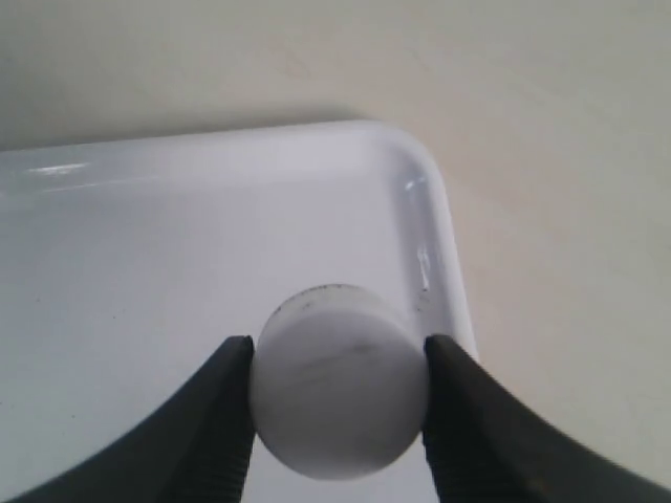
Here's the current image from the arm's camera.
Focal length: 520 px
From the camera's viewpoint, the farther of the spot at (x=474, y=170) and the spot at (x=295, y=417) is the spot at (x=474, y=170).
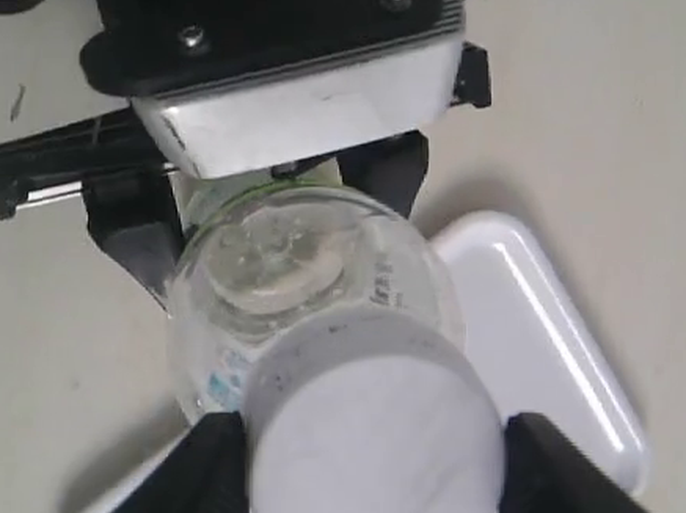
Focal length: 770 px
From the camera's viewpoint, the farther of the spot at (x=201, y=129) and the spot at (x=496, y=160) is the spot at (x=496, y=160).
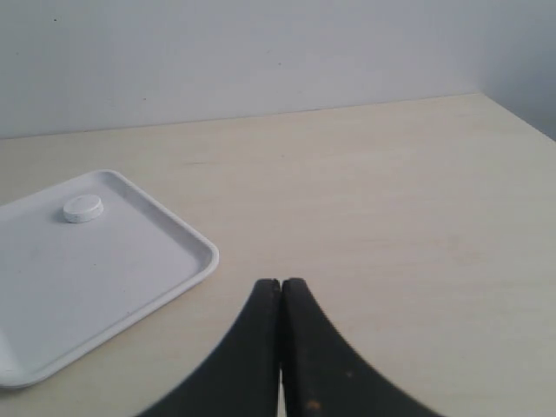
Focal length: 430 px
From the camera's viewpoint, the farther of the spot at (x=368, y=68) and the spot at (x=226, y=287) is the spot at (x=368, y=68).
